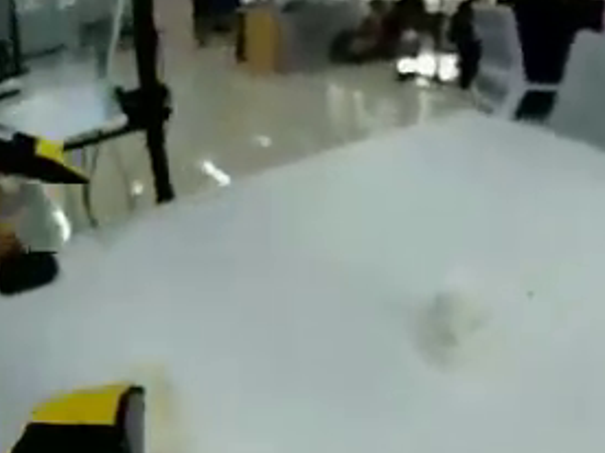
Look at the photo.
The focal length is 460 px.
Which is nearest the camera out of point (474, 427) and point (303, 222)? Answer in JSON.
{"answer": "point (474, 427)"}
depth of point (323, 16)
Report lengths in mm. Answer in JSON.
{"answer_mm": 5098}
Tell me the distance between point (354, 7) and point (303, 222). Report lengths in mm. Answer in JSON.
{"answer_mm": 5238}
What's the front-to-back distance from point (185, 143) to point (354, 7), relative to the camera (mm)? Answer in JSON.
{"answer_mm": 1654}
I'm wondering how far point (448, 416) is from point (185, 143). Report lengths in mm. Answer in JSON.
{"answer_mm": 3409}
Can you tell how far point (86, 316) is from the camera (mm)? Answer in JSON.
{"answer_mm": 495}
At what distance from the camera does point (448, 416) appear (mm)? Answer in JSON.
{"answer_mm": 356}
